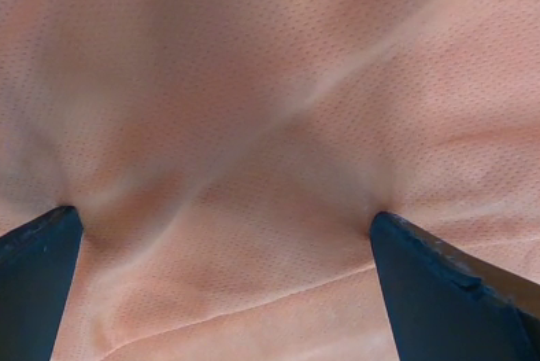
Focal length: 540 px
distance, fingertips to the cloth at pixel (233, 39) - 0.053 m
